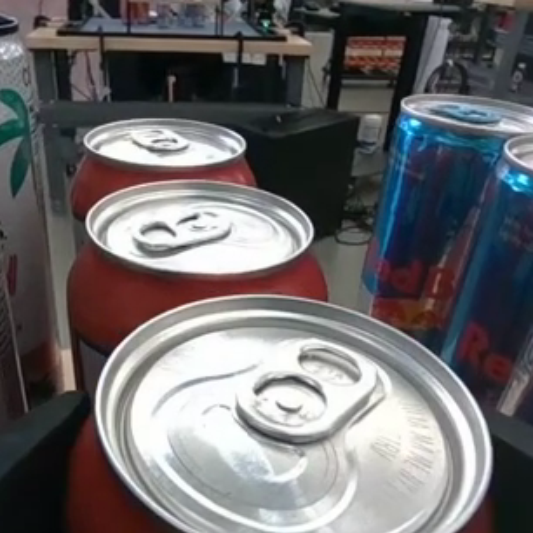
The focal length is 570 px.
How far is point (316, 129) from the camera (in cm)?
233.0
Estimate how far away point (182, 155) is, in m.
0.18
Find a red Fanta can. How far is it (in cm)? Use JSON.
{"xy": [284, 462], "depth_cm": 7.4}
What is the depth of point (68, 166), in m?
2.94
